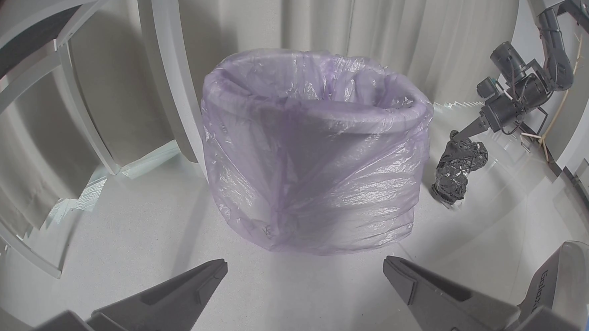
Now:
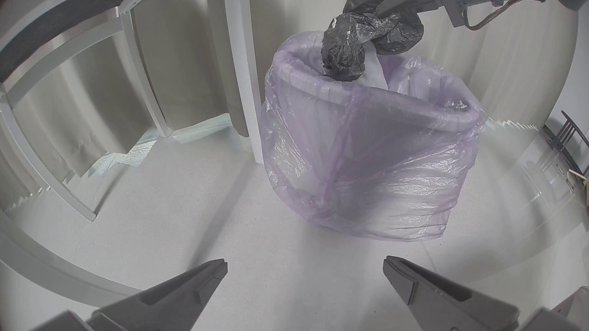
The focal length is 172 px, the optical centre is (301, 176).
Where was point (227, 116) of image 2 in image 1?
[174, 143]
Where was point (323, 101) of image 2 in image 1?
[257, 124]
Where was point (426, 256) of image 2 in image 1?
[401, 249]
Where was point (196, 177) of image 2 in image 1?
[151, 214]
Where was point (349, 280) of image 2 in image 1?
[329, 291]
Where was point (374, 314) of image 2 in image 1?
[362, 317]
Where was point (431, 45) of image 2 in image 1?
[369, 44]
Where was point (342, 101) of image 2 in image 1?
[276, 121]
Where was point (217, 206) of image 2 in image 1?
[178, 243]
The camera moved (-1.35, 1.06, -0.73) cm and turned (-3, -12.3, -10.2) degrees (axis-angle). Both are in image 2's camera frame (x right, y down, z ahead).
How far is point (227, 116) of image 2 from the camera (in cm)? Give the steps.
Match in image 1: (174, 143)
Lens distortion: too large to triangulate
Depth ≈ 50.3 cm
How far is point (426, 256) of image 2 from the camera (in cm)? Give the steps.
Match in image 1: (401, 249)
Lens distortion: too large to triangulate
Depth ≈ 25.6 cm
